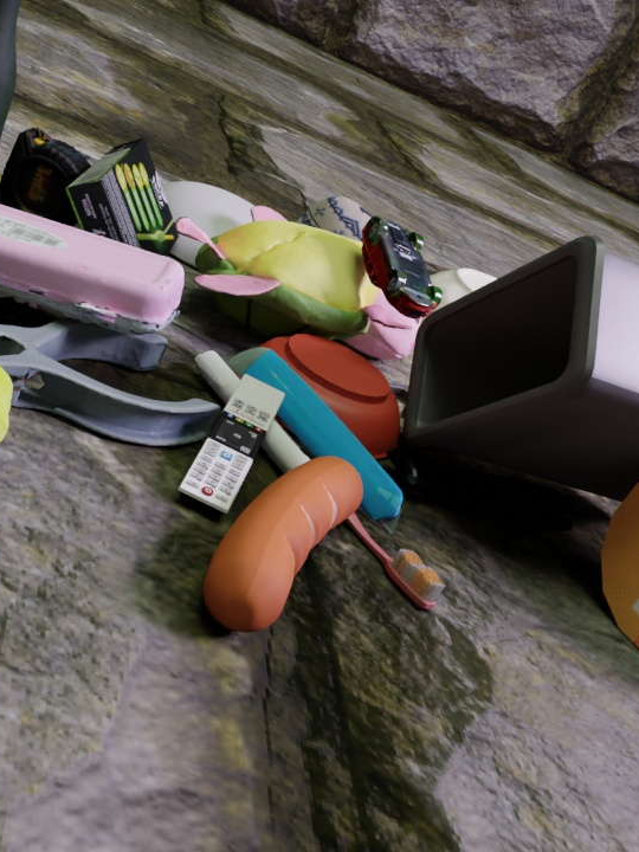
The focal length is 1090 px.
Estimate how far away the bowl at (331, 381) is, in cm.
73.3
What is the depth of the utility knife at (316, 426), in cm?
66.2
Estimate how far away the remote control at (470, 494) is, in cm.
72.7
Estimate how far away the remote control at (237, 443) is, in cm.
60.5
